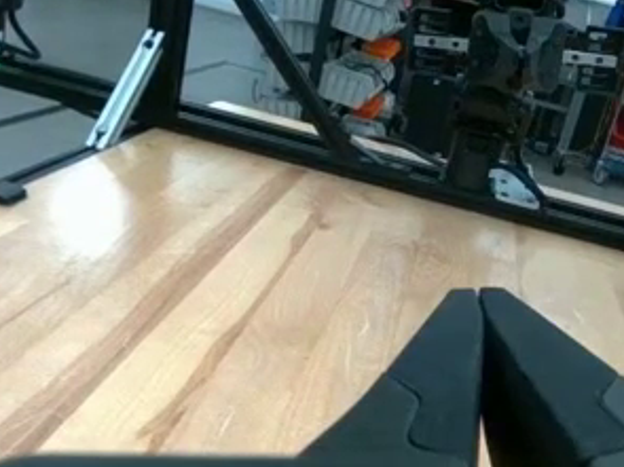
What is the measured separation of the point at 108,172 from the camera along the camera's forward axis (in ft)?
2.122

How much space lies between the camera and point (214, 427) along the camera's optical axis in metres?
0.356

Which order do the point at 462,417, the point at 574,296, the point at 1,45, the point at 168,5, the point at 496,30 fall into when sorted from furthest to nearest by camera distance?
the point at 1,45, the point at 168,5, the point at 574,296, the point at 496,30, the point at 462,417

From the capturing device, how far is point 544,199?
73.9cm

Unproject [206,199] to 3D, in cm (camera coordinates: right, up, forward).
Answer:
(-9.3, 3.1, 63.0)

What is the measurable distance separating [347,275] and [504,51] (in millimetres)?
220

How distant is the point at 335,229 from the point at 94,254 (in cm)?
21.4

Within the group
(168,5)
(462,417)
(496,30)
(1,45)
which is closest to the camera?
(462,417)

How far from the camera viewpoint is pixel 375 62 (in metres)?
2.967

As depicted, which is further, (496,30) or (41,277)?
(496,30)

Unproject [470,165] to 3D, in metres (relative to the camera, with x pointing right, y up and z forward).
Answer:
(0.175, 0.074, 0.728)

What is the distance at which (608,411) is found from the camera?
6.2cm

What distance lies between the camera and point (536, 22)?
543 millimetres

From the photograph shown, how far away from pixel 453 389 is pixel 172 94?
29.75 inches

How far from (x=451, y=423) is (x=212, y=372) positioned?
0.348 metres

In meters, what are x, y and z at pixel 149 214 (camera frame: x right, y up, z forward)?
(-0.131, 0.016, 0.579)

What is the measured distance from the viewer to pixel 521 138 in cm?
72.4

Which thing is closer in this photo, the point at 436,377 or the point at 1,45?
the point at 436,377

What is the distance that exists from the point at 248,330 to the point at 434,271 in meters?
0.198

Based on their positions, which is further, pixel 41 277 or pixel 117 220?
pixel 117 220

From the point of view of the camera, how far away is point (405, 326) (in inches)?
19.08

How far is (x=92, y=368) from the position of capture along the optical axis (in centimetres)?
38.5

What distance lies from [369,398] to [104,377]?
13.21 inches
